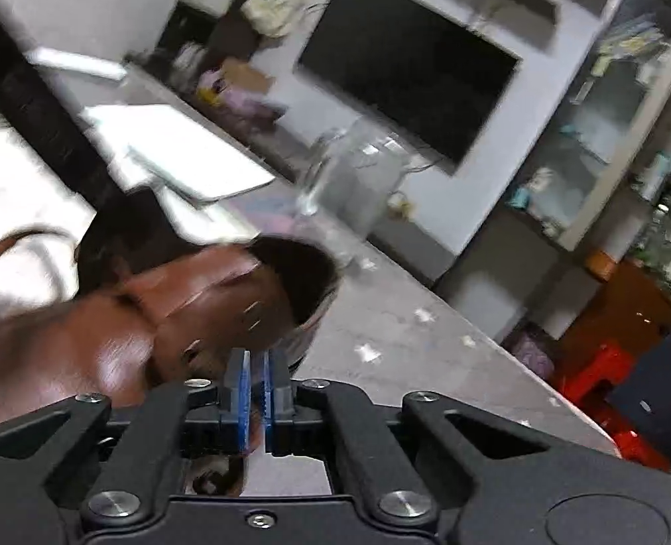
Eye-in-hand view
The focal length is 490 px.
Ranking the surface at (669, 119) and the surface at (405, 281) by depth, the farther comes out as the surface at (669, 119).
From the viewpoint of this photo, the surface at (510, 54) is 2.11 m away.
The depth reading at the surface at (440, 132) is 2.35 m.
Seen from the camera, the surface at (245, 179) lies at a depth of 0.58 m.
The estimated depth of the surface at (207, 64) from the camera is 2.51 m.
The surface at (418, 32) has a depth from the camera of 2.25 m.
